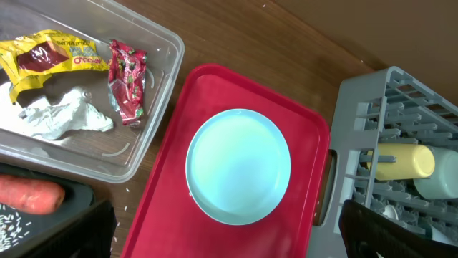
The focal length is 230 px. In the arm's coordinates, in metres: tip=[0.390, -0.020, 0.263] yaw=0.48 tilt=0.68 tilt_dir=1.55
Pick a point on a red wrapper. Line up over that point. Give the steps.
Red wrapper: at (127, 61)
Going straight down, the gripper lands at: (161, 174)
Error right in the image ≈ -0.056 m
Error up in the image ≈ 0.159 m
Image right, in the arm's axes = (cos(yaw), sin(yaw)) = (cos(0.48), sin(0.48)) = (0.887, 0.462)
Image up, in the arm's axes = (-sin(yaw), cos(yaw)) = (-0.462, 0.887)
Move = error right * image right + error up * image up = -0.056 * (0.887, 0.462) + 0.159 * (-0.462, 0.887) = (-0.123, 0.115) m
New position = tip + move = (0.390, -0.020) + (-0.123, 0.115) = (0.267, 0.095) m
Length of the move = sqrt((-0.123)^2 + 0.115^2) = 0.168 m
Lined up to begin with (within 0.02 m)? 0.168 >= 0.02, so no
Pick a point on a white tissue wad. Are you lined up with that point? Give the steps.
White tissue wad: at (74, 115)
Going straight down, the gripper lands at: (161, 174)
Error right in the image ≈ -0.116 m
Error up in the image ≈ 0.078 m
Image right, in the arm's axes = (cos(yaw), sin(yaw)) = (cos(0.48), sin(0.48)) = (0.887, 0.462)
Image up, in the arm's axes = (-sin(yaw), cos(yaw)) = (-0.462, 0.887)
Move = error right * image right + error up * image up = -0.116 * (0.887, 0.462) + 0.078 * (-0.462, 0.887) = (-0.139, 0.016) m
New position = tip + move = (0.390, -0.020) + (-0.139, 0.016) = (0.251, -0.004) m
Length of the move = sqrt((-0.139)^2 + 0.016^2) = 0.140 m
Lined up (within 0.02 m)? 0.140 >= 0.02, so no
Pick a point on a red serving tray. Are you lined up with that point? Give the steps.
Red serving tray: at (174, 231)
Going straight down, the gripper lands at: (161, 174)
Error right in the image ≈ 0.021 m
Error up in the image ≈ -0.084 m
Image right, in the arm's axes = (cos(yaw), sin(yaw)) = (cos(0.48), sin(0.48)) = (0.887, 0.462)
Image up, in the arm's axes = (-sin(yaw), cos(yaw)) = (-0.462, 0.887)
Move = error right * image right + error up * image up = 0.021 * (0.887, 0.462) + (-0.084) * (-0.462, 0.887) = (0.057, -0.065) m
New position = tip + move = (0.390, -0.020) + (0.057, -0.065) = (0.447, -0.085) m
Length of the move = sqrt(0.057^2 + (-0.065)^2) = 0.086 m
Lined up (within 0.02 m)? 0.086 >= 0.02, so no
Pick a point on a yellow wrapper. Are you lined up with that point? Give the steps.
Yellow wrapper: at (48, 52)
Going straight down, the gripper lands at: (161, 174)
Error right in the image ≈ -0.140 m
Error up in the image ≈ 0.144 m
Image right, in the arm's axes = (cos(yaw), sin(yaw)) = (cos(0.48), sin(0.48)) = (0.887, 0.462)
Image up, in the arm's axes = (-sin(yaw), cos(yaw)) = (-0.462, 0.887)
Move = error right * image right + error up * image up = -0.140 * (0.887, 0.462) + 0.144 * (-0.462, 0.887) = (-0.191, 0.063) m
New position = tip + move = (0.390, -0.020) + (-0.191, 0.063) = (0.199, 0.043) m
Length of the move = sqrt((-0.191)^2 + 0.063^2) = 0.201 m
Lined up (within 0.02 m)? 0.201 >= 0.02, so no
